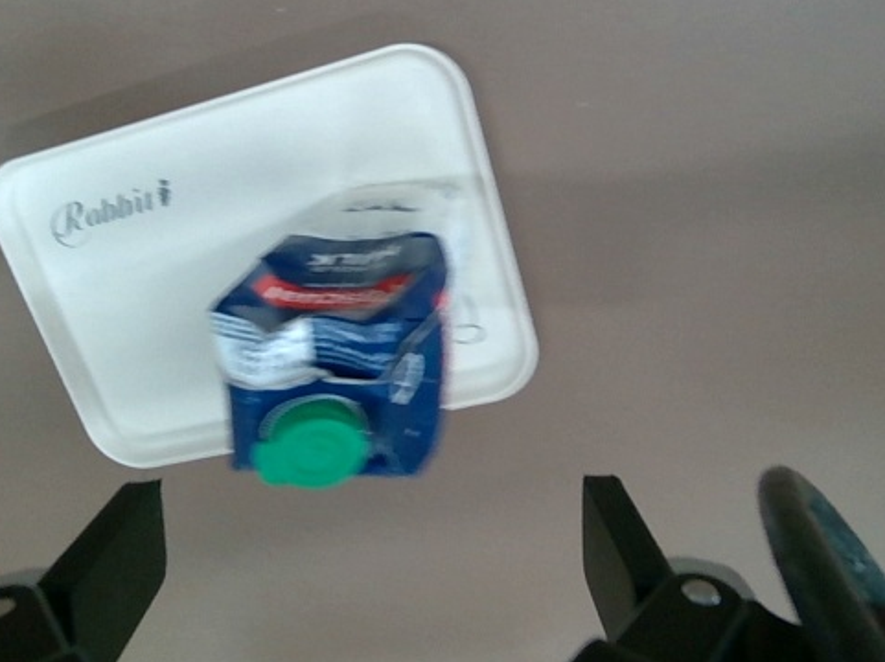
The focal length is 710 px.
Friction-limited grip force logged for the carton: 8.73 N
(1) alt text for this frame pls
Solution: Blue carton over a white tray
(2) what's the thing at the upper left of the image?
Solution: a white tray
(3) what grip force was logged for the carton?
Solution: The logged grip force for the carton is 8.73 N.
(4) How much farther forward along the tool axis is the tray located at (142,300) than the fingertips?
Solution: 0.280 m.
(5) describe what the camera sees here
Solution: A blue carton with a green cap sits over a white tray on a plain brownish-grey surface, with dark gripper fingers at the bottom corners.
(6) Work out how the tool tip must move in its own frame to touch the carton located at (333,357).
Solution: 0.019 m to the left; 0.006 m up; 0.086 m forward.
